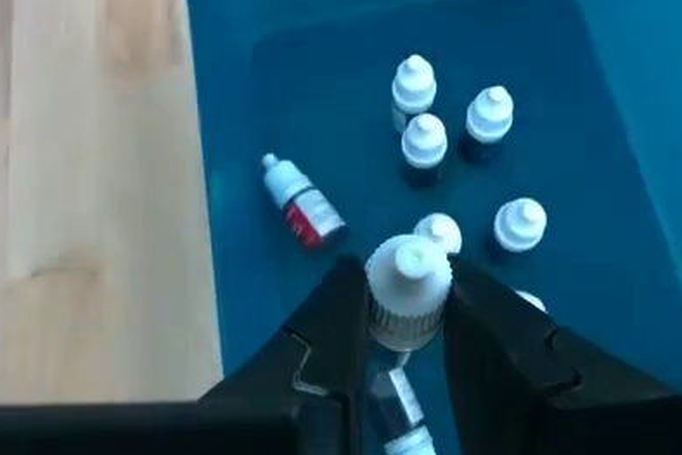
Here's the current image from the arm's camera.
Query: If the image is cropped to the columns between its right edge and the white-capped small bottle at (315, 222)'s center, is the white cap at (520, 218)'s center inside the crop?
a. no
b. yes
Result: b.
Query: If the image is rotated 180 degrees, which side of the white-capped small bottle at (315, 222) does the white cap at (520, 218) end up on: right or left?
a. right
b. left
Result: b.
